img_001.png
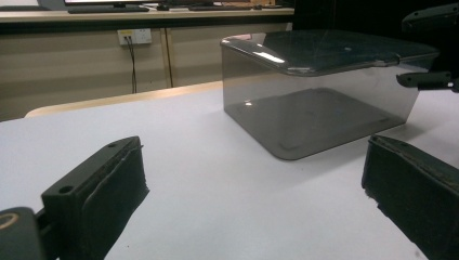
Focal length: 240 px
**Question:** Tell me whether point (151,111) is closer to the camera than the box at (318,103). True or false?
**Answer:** False

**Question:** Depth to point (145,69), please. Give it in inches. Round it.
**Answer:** Approx. 55 inches

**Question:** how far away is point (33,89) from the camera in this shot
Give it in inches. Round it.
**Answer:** Approx. 47 inches

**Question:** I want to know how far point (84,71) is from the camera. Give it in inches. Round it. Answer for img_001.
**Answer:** Approx. 50 inches

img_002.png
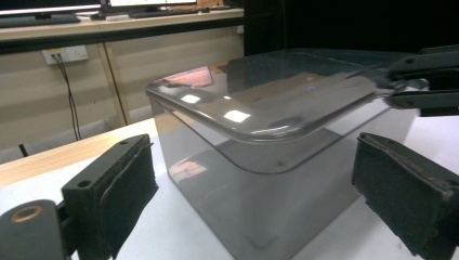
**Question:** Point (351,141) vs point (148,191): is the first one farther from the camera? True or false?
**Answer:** True

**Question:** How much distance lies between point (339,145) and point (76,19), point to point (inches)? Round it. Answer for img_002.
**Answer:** Approx. 61 inches

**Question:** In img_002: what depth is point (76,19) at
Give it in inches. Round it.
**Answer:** Approx. 49 inches

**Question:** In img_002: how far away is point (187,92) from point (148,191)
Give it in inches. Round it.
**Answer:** Approx. 5 inches

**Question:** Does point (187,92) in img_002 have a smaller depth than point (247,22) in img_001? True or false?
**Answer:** True

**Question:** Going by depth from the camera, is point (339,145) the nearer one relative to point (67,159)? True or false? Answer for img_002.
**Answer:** True

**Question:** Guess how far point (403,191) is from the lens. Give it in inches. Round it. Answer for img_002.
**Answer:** Approx. 3 inches

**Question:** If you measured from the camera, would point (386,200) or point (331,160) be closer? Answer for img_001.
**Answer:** Point (386,200)

